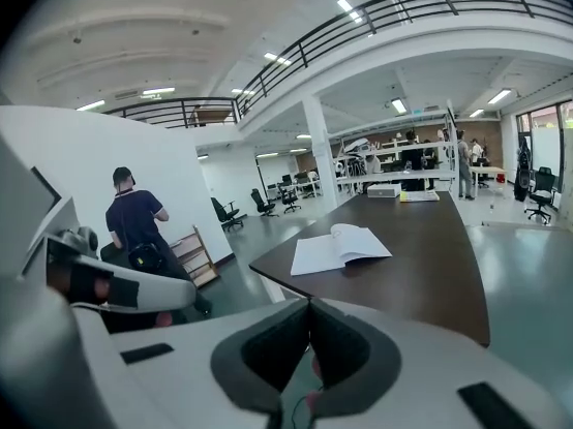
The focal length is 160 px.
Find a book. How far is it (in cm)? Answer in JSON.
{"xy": [348, 242], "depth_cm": 55.2}
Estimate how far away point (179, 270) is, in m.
1.142
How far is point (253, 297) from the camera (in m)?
1.478
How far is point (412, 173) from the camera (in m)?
2.173
